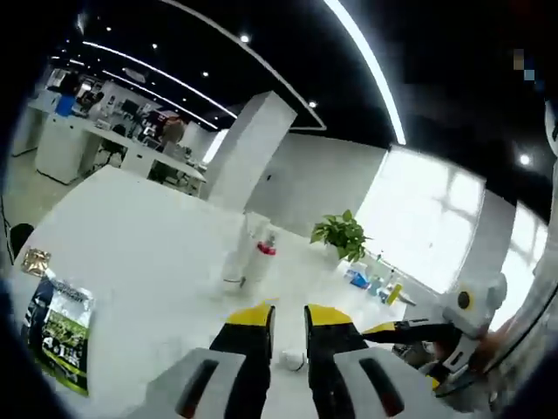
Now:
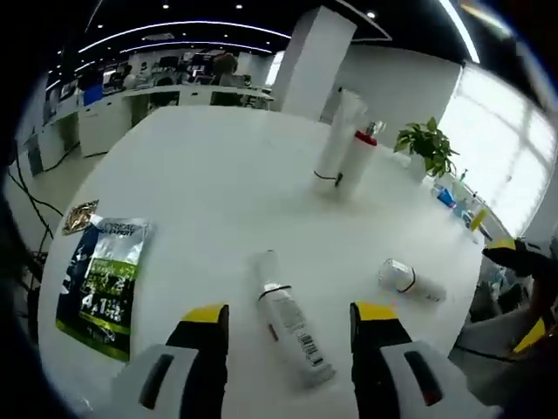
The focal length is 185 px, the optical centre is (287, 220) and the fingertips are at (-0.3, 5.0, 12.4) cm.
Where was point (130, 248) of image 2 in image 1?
[80, 313]
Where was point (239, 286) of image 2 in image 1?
[164, 359]
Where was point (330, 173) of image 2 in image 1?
[235, 277]
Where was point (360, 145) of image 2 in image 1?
[260, 255]
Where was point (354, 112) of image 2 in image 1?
[256, 226]
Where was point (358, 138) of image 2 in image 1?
[259, 249]
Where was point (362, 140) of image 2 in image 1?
[261, 252]
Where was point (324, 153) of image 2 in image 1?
[229, 260]
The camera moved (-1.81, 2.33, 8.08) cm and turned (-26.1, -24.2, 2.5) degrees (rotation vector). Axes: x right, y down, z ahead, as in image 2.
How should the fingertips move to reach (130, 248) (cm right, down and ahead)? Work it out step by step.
Same point in image 1: (80, 313)
Lens distortion: too large to triangulate
Depth ≈ 14.2 cm
Right of the camera ≈ -16.8 cm
Down from the camera ≈ 3.0 cm
From the fingertips = (right, down, depth) − fingertips = (-16.8, 3.0, 14.2) − (-0.3, 5.0, 12.4) = (-16.5, -2.0, 1.8) cm
Is that point where the fingertips would close? no
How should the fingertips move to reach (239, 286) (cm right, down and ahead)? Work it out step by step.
Same point in image 1: (164, 359)
Lens distortion: too large to triangulate
Depth ≈ 16.0 cm
Right of the camera ≈ -4.5 cm
Down from the camera ≈ 6.1 cm
From the fingertips = (right, down, depth) − fingertips = (-4.5, 6.1, 16.0) − (-0.3, 5.0, 12.4) = (-4.2, 1.1, 3.6) cm
Is that point where the fingertips would close? no
